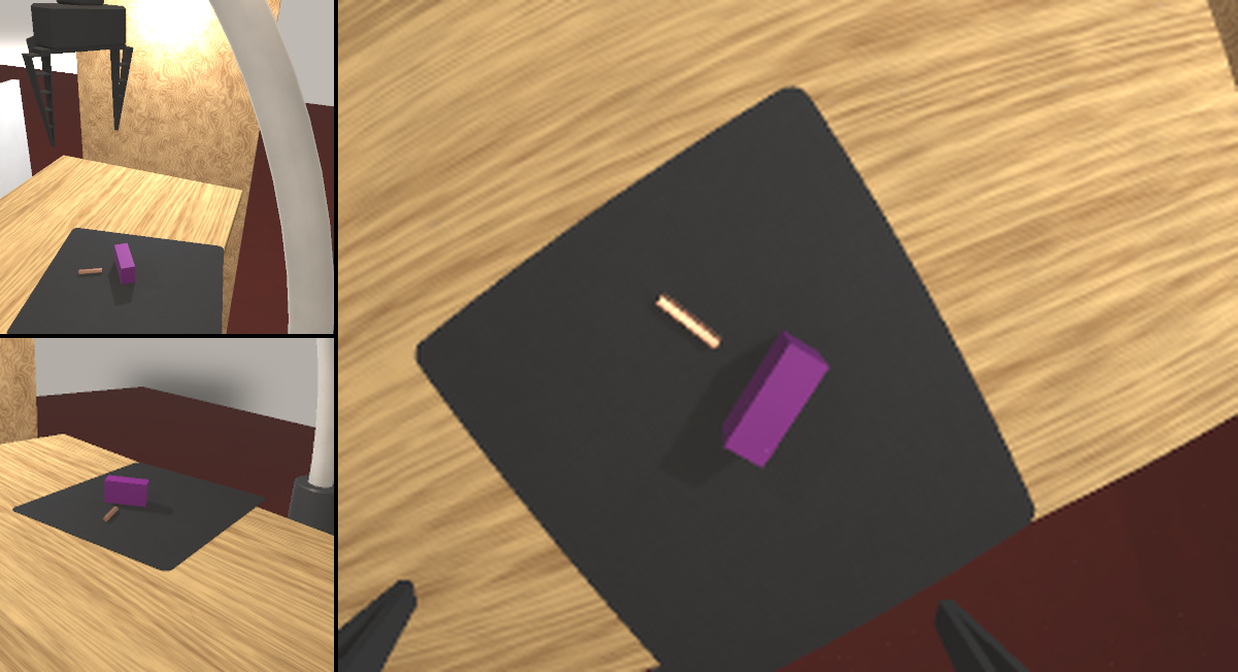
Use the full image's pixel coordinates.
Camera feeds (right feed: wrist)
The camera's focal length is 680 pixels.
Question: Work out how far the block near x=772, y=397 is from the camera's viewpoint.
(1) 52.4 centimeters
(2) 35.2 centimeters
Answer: 2

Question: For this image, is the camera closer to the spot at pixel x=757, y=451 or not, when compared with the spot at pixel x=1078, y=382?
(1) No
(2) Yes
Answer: 2

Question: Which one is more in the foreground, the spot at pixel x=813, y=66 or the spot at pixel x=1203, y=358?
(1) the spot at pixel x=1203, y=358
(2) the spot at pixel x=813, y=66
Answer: 2

